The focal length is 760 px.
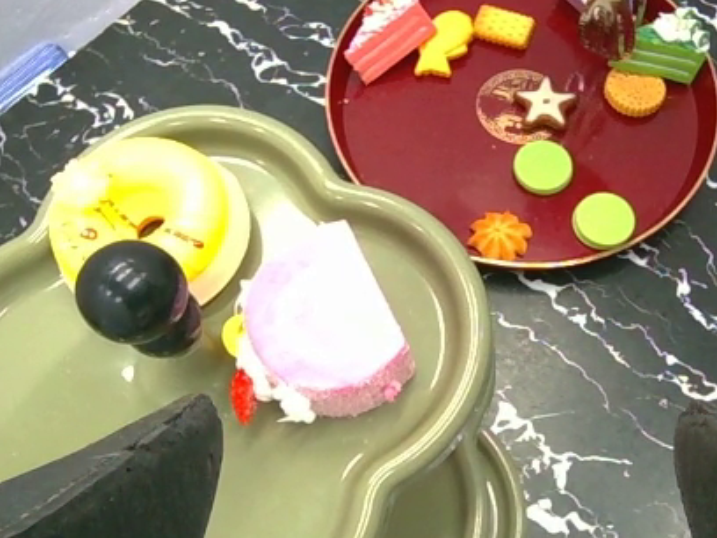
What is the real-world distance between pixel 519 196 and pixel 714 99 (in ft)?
0.556

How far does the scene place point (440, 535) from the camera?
34.4 cm

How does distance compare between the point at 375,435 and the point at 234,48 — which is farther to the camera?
the point at 234,48

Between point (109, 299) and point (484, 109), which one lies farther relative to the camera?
point (484, 109)

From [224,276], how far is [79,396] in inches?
2.58

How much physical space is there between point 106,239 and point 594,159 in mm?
409

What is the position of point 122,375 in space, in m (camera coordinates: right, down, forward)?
(-0.082, 0.038, 0.278)

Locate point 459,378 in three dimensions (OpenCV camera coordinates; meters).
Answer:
(0.035, 0.037, 0.254)

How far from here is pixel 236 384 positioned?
0.831 ft

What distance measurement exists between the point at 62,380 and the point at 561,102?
438 mm

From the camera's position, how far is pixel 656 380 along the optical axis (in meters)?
0.501

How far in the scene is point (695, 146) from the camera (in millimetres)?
568

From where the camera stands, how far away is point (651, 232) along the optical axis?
20.49 inches

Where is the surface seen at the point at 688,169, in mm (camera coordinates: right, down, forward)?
(252, -76, 559)

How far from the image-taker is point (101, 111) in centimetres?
64.1

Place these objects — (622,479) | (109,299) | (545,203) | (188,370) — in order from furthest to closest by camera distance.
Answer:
(545,203) → (622,479) → (188,370) → (109,299)

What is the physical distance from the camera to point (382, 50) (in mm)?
605

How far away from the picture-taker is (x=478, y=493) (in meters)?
0.343

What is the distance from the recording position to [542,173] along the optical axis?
1.849 feet

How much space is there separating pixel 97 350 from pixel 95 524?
19.1cm

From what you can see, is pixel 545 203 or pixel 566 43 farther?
pixel 566 43

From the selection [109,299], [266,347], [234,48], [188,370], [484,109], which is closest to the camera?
[109,299]

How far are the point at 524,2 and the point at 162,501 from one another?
1.990ft
